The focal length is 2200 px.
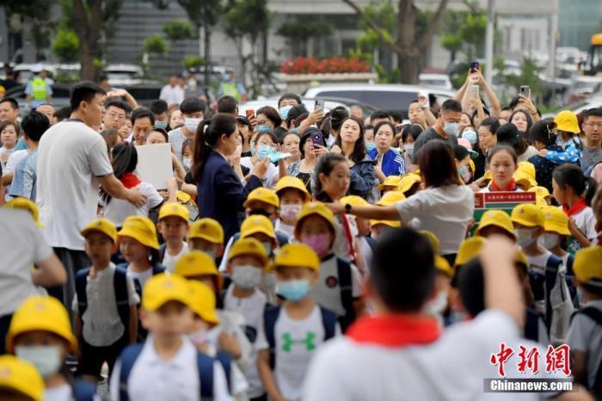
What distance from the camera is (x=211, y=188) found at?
588 inches

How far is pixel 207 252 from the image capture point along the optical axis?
43.6 feet

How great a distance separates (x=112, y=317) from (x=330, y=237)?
155 cm

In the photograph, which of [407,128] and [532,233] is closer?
[532,233]

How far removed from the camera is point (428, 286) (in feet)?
24.0

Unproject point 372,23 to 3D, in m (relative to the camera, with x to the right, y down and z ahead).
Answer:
(2.03, -4.99, 62.09)

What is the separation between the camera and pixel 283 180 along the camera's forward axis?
14.8 metres

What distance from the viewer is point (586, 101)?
172ft

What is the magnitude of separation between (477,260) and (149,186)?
7503 millimetres

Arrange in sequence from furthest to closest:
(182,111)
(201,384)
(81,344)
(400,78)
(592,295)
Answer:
(400,78), (182,111), (81,344), (592,295), (201,384)

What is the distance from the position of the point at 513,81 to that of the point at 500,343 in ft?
179

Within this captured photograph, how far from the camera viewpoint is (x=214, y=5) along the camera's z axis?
7262 centimetres

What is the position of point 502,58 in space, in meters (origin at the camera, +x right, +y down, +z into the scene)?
(6.34, -4.48, 69.25)

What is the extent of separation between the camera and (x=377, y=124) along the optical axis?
885 inches

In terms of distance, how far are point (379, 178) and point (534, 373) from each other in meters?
8.98

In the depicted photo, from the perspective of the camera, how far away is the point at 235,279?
12086 millimetres

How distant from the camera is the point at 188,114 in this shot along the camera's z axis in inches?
931

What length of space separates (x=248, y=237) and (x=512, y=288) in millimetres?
5655

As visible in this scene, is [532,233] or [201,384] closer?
[201,384]

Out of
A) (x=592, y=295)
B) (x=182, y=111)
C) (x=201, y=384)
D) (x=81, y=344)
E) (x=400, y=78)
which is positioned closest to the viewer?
(x=201, y=384)

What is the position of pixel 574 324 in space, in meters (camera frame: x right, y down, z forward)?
(1.35, 0.61, 10.88)

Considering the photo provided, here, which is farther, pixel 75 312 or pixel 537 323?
pixel 75 312

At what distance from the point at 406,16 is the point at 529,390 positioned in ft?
169
